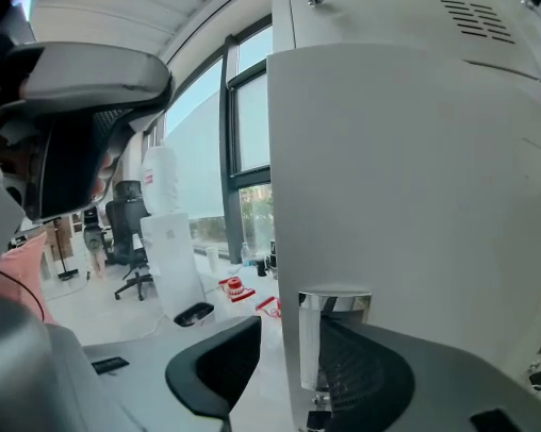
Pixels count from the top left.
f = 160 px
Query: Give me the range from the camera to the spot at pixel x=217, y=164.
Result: 142 cm
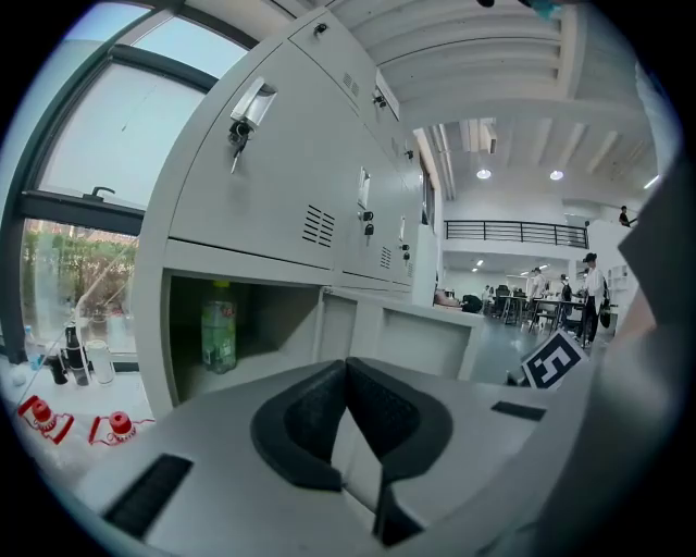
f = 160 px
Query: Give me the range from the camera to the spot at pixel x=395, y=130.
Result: 52 cm
